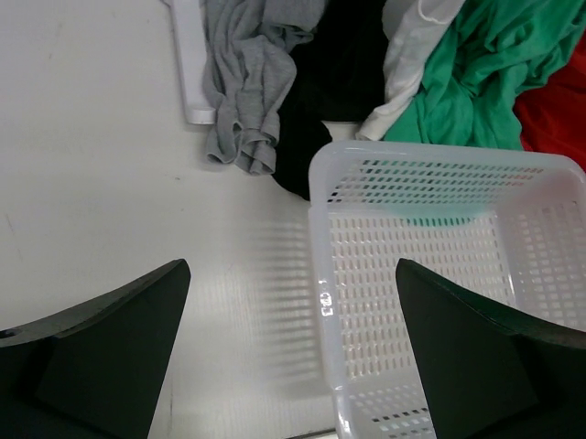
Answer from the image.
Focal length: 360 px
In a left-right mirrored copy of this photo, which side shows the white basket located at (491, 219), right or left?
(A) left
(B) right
(A)

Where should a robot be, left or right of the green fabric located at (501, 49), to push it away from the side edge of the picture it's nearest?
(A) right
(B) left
(A)

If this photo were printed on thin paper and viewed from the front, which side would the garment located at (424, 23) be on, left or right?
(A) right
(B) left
(A)

